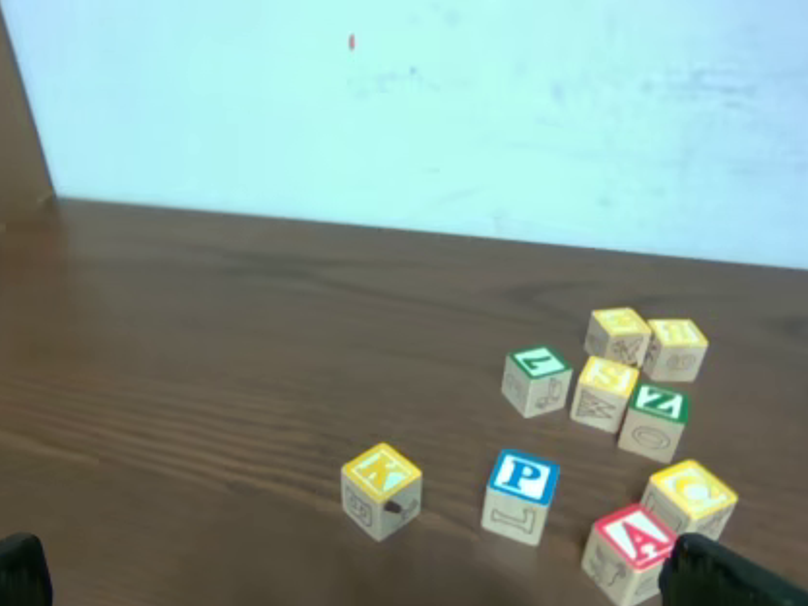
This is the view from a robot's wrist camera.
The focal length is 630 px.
How far must you still advance to be level with the yellow block @ (378,471)? No need to be exact. Answer: The yellow block @ (378,471): 18 cm.
quick check: the yellow block @ (378,471) left or right of the tool tip Answer: Pretty sure it's right.
